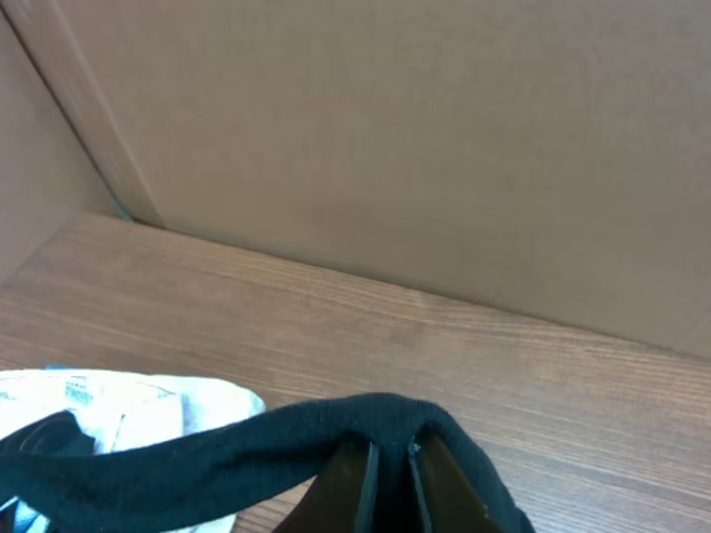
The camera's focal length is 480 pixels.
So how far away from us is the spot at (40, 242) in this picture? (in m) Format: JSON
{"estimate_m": 0.654}

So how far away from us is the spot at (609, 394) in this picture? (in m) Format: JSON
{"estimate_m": 0.490}

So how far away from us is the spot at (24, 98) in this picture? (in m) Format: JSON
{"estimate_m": 0.579}

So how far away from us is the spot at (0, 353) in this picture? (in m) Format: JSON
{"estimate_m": 0.553}

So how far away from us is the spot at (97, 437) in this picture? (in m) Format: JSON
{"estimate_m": 0.396}

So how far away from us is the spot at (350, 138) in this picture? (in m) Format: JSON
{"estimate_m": 0.456}

